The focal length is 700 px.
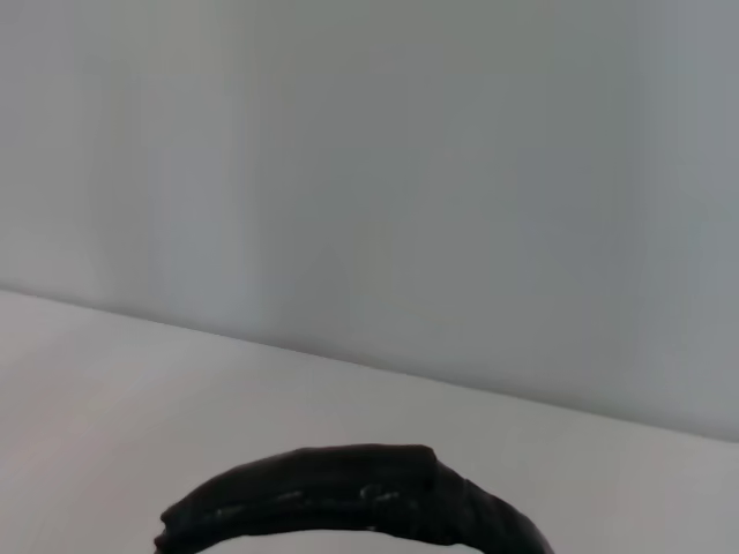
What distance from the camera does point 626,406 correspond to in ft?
1.417

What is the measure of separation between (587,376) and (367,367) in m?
0.151

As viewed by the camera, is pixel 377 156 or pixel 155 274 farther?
pixel 155 274

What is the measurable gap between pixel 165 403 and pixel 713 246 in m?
0.355

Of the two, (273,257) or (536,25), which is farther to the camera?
(273,257)

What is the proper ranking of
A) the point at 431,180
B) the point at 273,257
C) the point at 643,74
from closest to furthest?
the point at 643,74 < the point at 431,180 < the point at 273,257

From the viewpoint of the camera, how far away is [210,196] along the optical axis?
521 mm

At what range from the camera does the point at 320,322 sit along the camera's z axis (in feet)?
1.712

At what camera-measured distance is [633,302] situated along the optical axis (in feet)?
1.319

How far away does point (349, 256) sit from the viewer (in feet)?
1.584

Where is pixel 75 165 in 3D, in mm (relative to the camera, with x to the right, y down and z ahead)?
(-248, -93, 581)

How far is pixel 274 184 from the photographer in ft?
1.599

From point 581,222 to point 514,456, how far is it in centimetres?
13.8

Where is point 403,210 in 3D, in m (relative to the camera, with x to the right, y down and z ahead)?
(0.017, -0.044, 0.446)

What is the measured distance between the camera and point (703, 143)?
350 mm

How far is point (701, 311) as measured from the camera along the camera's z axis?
15.20 inches

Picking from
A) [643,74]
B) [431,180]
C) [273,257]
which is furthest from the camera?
[273,257]

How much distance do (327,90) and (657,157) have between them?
0.650ft

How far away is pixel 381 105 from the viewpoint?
16.67 inches

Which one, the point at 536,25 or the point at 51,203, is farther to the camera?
the point at 51,203

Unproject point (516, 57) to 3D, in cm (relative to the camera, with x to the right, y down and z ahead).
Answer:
(7.4, -11.8, 37.5)

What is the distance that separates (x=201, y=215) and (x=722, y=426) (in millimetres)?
381

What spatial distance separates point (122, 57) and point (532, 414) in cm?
37.7
